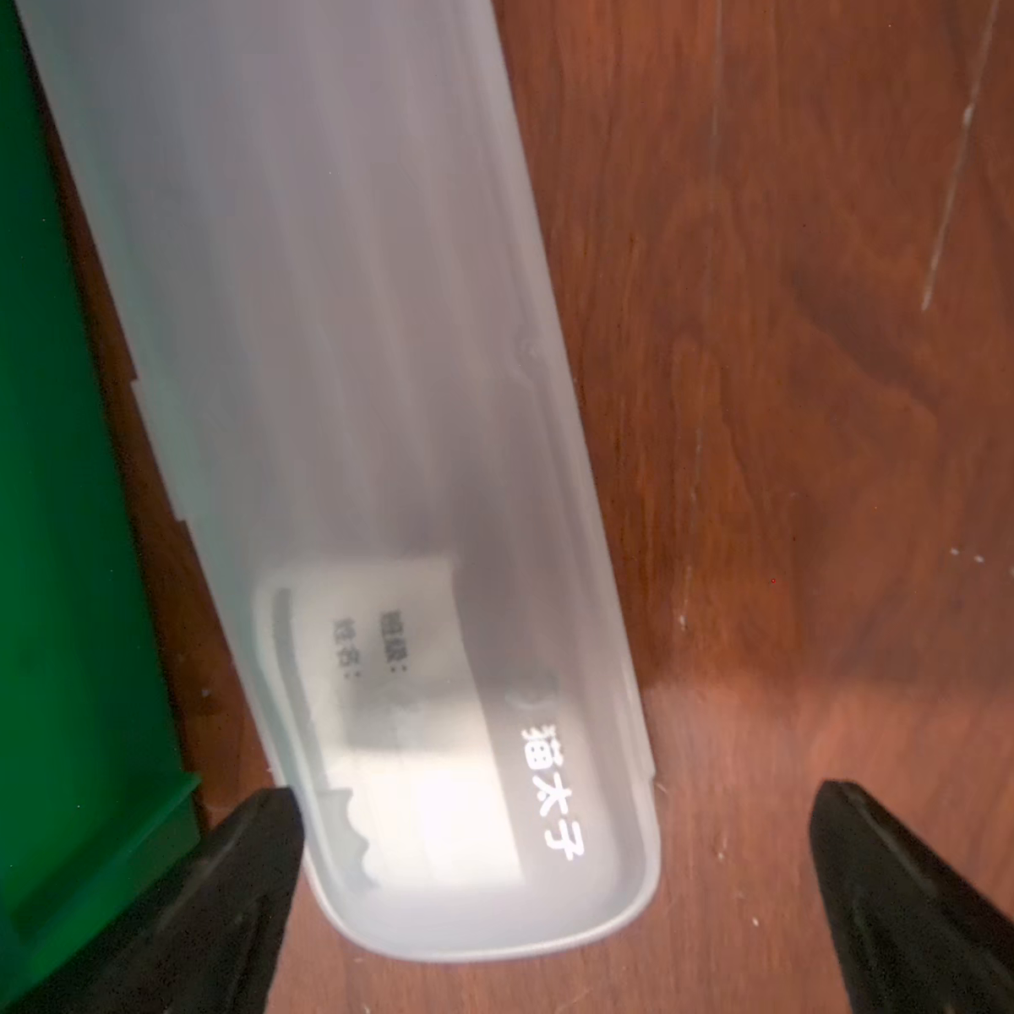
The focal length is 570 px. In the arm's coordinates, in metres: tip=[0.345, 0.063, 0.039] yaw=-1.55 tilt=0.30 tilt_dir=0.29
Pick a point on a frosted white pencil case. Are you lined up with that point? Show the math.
Frosted white pencil case: pixel (373, 395)
Spot straight below the gripper: (577, 740)
Offset right in the image ~ -0.041 m
Offset up in the image ~ 0.066 m
Image right, in the arm's axes = (cos(yaw), sin(yaw)) = (cos(-1.55), sin(-1.55)) = (0.021, -1.000)
Image up, in the arm's axes = (-sin(yaw), cos(yaw)) = (1.000, 0.021)
Move = offset right * image right + offset up * image up = -0.041 * (0.021, -1.000) + 0.066 * (1.000, 0.021) = (0.065, 0.042) m
Goal = tip + move = (0.345, 0.063) + (0.065, 0.042) = (0.410, 0.105) m
Distance to move = sqrt(0.065**2 + 0.042**2) = 0.077 m
Lined up (within 0.02 m)? 0.077 >= 0.02, so no
